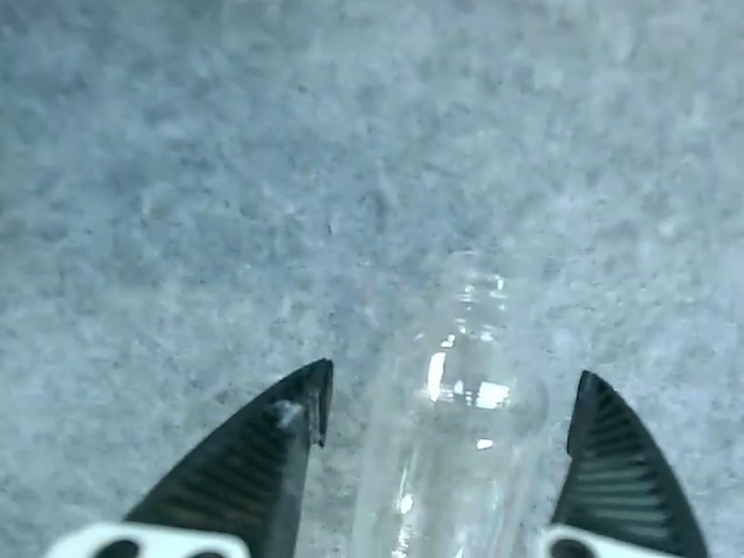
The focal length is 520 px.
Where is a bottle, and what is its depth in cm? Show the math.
Pixel: (453, 442)
Edge pixels: (372, 398), (544, 424)
Apparent size = √((544 − 372)² + (424 − 398)²) = 174 px
True size ≈ 4.9 cm
Distance from the camera = focal length × true size / apparent size = 520 × 4.9 / 174 = 14.6 cm
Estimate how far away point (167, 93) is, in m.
0.120
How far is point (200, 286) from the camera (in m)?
0.136
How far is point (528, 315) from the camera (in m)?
0.139
